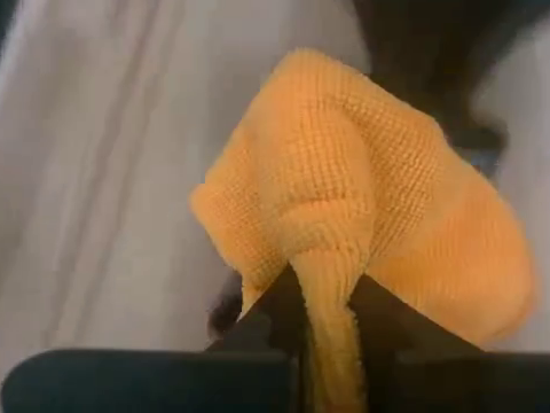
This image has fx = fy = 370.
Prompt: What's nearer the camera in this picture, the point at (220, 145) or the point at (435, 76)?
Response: The nearer one is the point at (435, 76).

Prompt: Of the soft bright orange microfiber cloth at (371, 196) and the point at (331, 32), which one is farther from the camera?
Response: The point at (331, 32) sits farther back.

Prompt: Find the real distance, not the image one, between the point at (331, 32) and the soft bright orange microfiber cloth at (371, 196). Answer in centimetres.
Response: The distance is about 13.3 cm.

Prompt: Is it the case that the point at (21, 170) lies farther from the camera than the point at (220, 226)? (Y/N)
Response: Y.

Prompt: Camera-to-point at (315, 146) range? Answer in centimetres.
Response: Approximately 9.2 cm.

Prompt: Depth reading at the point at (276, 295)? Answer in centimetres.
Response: The point at (276, 295) sits about 7.8 cm away.

